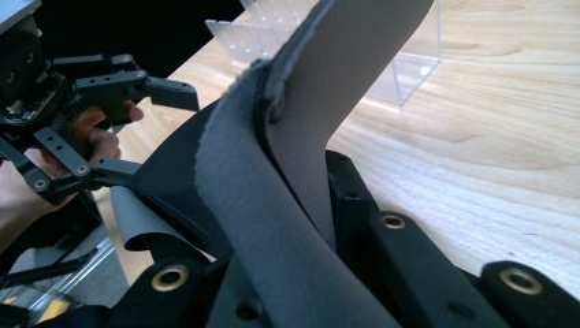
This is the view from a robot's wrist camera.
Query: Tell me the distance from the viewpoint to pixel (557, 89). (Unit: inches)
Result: 8.4 inches from the camera.
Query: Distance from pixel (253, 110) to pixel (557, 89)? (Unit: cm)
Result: Close to 25.6 centimeters.
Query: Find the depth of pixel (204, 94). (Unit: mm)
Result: 427 millimeters, roughly.
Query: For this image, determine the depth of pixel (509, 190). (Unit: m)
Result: About 0.189 meters from the camera.
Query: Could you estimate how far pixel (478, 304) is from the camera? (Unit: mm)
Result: Around 50 millimeters.
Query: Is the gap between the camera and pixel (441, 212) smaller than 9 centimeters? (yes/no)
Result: No.
